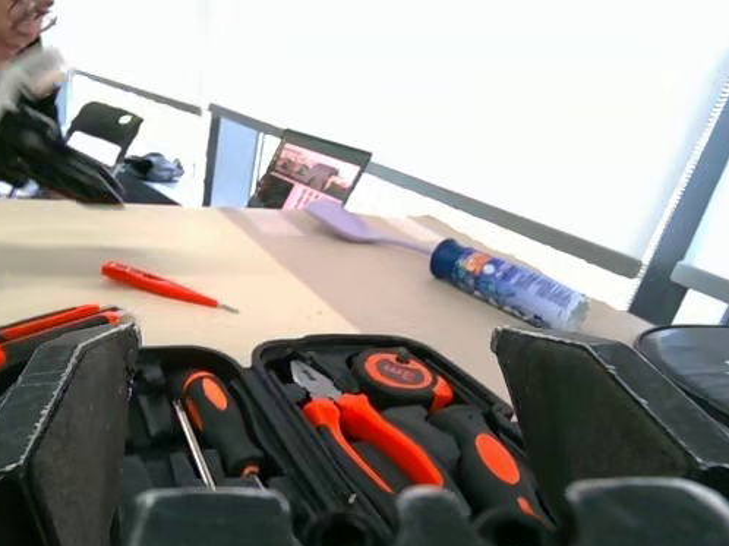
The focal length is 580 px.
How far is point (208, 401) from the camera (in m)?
0.314
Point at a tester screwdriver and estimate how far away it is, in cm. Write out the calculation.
Position in the image: (214, 412)
Edge pixels: (204, 442), (243, 421)
Span in pixels = √((243 - 204)² + (442 - 421)²) = 44 px
True span ≈ 2.3 cm
Distance from the camera = focal length × true span / span in pixels = 580 × 2.3 / 44 = 30.3 cm
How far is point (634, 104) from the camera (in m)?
0.787
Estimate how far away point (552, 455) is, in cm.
8.5
